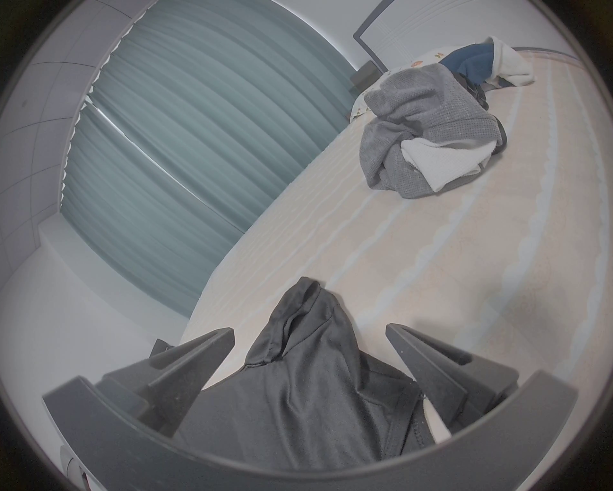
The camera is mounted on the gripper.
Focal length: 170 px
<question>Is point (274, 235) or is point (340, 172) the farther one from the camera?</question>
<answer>point (274, 235)</answer>
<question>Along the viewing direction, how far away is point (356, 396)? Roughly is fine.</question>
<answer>4 inches</answer>
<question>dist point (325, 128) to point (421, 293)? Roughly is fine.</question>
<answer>56 inches</answer>
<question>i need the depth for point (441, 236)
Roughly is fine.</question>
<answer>5 inches</answer>
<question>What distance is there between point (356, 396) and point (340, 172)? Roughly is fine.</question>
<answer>19 inches</answer>
